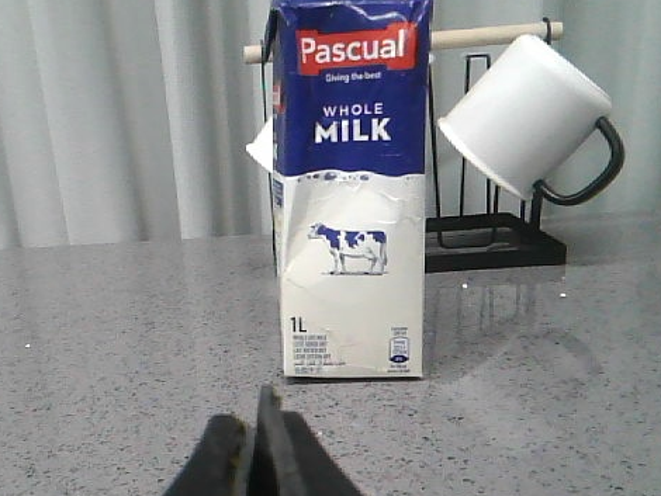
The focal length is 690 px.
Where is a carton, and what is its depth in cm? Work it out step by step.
Pixel: (349, 55)
Opposite edges: (273, 186), (424, 186)
Size in pixels = 424 - 273 = 151 px
Physical size ≈ 7.4 cm
Depth = focal length × physical size / size in pixels = 690 × 7.4 / 151 = 33.8 cm
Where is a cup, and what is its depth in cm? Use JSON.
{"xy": [533, 108], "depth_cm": 47.5}
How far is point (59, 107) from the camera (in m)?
0.680
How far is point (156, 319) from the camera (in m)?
0.490
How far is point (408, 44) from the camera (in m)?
0.310
